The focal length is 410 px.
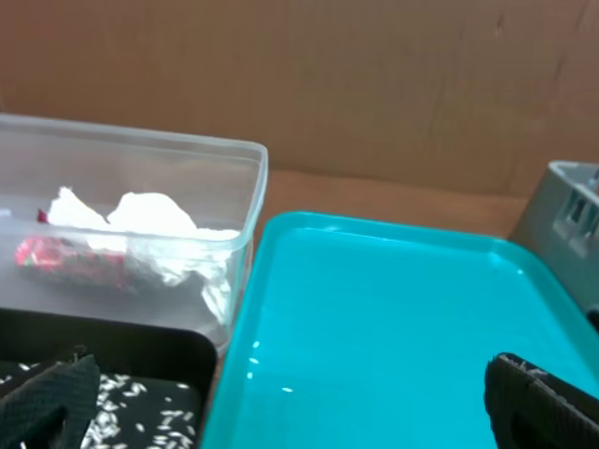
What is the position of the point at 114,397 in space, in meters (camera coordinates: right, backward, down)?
(-0.121, -0.261, 0.113)

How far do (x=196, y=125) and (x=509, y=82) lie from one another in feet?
1.466

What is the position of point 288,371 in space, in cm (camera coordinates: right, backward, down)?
(-0.8, -29.5, 10.7)

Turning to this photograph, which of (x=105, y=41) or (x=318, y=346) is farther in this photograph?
(x=105, y=41)

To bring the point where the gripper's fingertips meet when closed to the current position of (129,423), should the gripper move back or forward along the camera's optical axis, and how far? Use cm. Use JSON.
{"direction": "forward", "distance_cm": 15.2}

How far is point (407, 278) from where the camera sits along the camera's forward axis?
0.410 meters

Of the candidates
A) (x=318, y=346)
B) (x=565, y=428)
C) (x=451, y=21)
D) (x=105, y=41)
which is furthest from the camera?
(x=105, y=41)

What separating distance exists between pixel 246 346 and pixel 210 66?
16.39 inches

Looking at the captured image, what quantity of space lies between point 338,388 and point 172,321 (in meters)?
0.136

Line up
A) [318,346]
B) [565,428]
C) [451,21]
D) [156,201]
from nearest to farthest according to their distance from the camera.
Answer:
[565,428], [318,346], [156,201], [451,21]

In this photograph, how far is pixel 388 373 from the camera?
0.304 m

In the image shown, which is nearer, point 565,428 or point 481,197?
point 565,428

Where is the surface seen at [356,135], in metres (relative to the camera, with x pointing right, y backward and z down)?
(0.084, -0.600, -0.132)

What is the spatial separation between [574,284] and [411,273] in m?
0.152

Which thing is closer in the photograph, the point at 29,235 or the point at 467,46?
the point at 29,235

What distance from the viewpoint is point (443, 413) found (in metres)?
0.278

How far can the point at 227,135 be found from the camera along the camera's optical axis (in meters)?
0.615

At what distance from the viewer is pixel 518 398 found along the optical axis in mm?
83

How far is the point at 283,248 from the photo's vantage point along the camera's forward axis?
0.427 metres

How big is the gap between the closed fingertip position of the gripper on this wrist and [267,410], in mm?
193

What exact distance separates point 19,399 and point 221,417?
0.645 feet

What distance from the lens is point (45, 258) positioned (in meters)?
0.280

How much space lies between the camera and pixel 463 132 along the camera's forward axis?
1.930 feet

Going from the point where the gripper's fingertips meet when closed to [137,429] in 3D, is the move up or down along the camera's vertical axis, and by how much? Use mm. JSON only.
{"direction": "down", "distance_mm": 92}

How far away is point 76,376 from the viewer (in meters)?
0.085

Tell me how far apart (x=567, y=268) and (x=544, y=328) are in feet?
0.247

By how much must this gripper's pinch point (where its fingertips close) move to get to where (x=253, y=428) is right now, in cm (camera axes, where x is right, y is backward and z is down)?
(-2.6, -15.8, 9.4)
